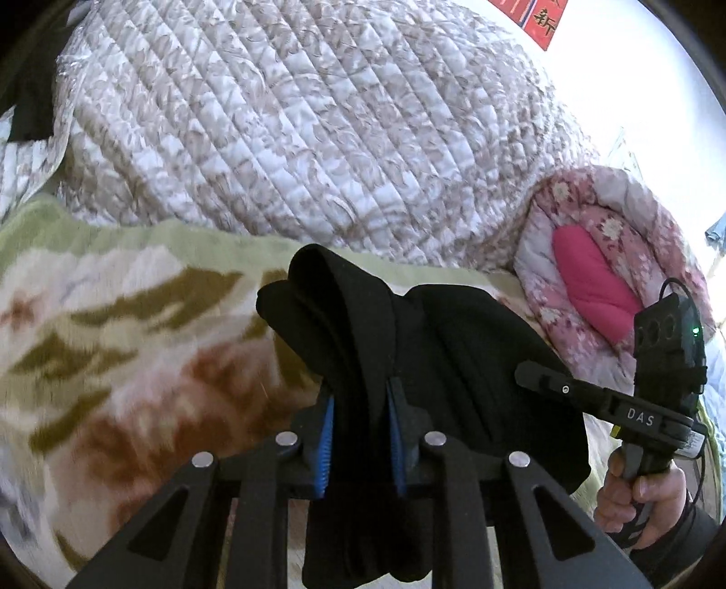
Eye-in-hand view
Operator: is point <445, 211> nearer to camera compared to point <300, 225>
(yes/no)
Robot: no
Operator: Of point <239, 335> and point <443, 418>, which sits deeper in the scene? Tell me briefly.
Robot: Point <239, 335> is the more distant one.
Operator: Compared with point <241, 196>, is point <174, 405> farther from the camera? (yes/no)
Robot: no
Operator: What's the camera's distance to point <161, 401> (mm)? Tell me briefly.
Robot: Roughly 167 mm from the viewpoint.
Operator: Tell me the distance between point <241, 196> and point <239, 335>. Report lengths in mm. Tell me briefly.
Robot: They're about 192 mm apart.
